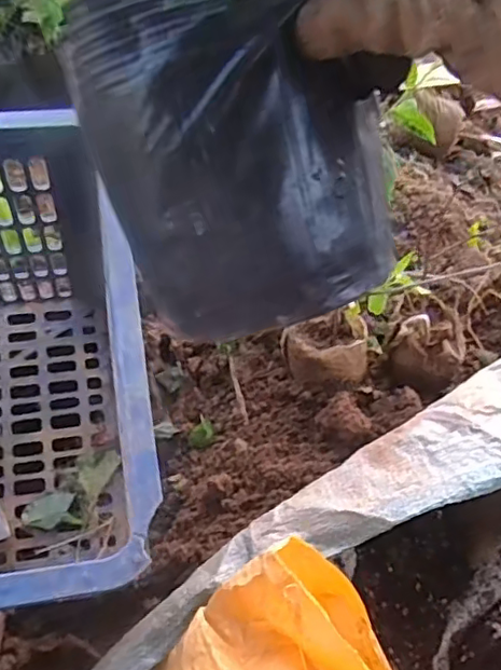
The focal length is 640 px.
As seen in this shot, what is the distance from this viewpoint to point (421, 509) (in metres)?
0.526

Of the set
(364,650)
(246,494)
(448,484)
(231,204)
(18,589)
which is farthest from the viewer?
(246,494)

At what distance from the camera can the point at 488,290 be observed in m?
0.768

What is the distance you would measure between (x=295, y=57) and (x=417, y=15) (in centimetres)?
4.1

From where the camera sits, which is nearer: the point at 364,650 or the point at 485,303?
the point at 364,650

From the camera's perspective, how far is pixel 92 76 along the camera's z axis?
228 mm

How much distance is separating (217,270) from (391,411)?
0.452 m

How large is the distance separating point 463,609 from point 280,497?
0.619 ft

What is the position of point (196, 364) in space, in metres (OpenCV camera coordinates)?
(-0.061, 0.033, 0.716)

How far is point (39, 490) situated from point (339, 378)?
32.3 cm

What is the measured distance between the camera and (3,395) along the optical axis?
637mm

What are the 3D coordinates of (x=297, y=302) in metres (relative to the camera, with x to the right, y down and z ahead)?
(0.018, -0.012, 0.241)

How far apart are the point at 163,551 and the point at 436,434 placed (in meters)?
0.285

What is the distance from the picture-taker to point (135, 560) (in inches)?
13.83

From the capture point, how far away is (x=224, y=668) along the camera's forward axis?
42.2 cm

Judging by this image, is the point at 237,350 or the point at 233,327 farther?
the point at 237,350

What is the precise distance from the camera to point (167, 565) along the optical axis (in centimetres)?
60.0

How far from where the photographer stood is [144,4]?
0.214 m

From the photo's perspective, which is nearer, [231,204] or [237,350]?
[231,204]

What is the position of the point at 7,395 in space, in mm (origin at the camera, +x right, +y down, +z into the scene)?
(-246, 61, 637)

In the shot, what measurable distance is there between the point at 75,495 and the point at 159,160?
1.455 feet

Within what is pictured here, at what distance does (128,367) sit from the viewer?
1.329 ft

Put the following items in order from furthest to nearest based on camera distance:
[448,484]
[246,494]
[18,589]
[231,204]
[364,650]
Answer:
[246,494], [448,484], [364,650], [18,589], [231,204]
